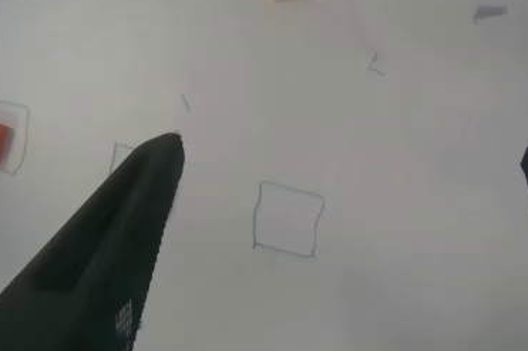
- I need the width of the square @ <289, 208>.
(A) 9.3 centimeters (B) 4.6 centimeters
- (B) 4.6 centimeters
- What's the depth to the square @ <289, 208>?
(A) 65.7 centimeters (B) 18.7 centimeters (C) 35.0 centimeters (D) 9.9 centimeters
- (C) 35.0 centimeters
